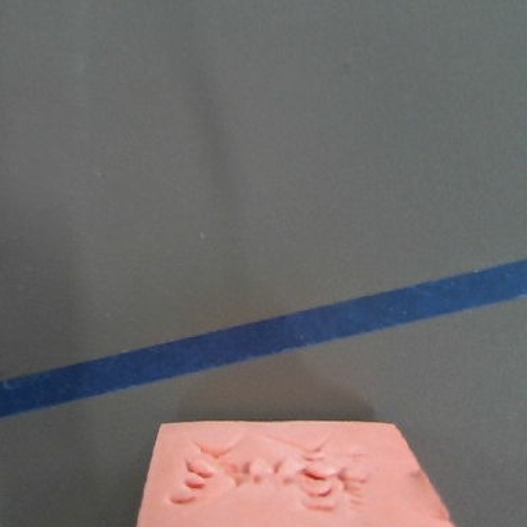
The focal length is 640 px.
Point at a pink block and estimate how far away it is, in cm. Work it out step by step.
Pixel: (227, 480)
Edge pixels: (147, 482), (429, 482)
Apparent size = 429 − 147 = 282 px
Real size ≈ 5.9 cm
Depth = focal length × real size ÷ apparent size = 640 × 5.9 ÷ 282 = 13.4 cm
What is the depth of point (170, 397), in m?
0.17
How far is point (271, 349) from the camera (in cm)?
17.2
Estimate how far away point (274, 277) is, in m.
0.17
